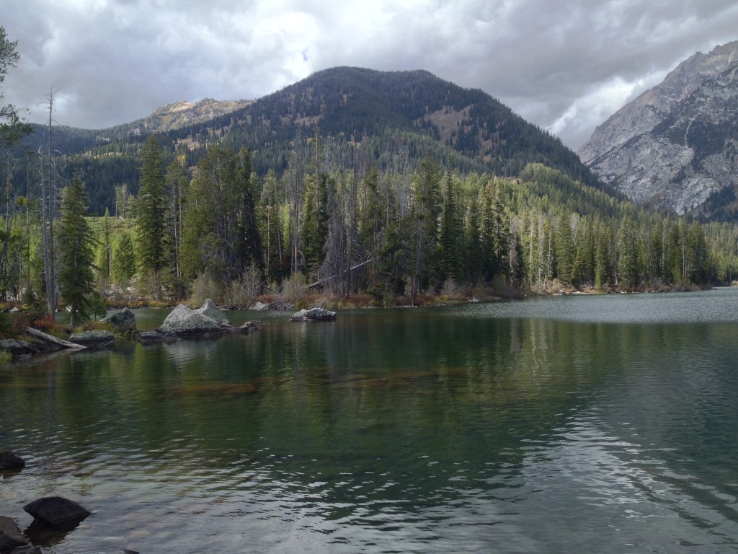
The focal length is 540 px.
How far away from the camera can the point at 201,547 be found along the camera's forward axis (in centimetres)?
902

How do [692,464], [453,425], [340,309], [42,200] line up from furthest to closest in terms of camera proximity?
[340,309], [42,200], [453,425], [692,464]

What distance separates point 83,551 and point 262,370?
58.9 ft

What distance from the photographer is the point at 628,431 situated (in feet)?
50.1

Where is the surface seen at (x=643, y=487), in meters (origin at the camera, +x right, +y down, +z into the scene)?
(5.72, 4.40, 11.17)

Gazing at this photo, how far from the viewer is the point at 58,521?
32.2ft

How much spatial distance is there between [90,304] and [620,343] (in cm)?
3967

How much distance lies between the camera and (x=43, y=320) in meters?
40.5

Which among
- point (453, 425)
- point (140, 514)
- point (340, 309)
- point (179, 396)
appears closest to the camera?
point (140, 514)

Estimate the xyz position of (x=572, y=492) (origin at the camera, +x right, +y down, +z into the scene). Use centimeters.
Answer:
(420, 444, 1105)

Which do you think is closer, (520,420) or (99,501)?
(99,501)

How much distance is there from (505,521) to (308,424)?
793 cm

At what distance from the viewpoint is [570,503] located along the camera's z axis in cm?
1048

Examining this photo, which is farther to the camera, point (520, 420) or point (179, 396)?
point (179, 396)

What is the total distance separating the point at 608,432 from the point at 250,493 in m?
10.1

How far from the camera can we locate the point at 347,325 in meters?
50.3

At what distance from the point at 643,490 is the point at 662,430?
4.99 metres

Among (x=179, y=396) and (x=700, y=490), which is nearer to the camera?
(x=700, y=490)

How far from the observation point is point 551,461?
42.4ft

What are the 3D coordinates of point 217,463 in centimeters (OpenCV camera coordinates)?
(-373, 458, 1315)

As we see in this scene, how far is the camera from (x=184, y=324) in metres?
45.8

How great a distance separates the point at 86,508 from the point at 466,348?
25.4 m

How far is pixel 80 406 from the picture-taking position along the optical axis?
19.7 meters
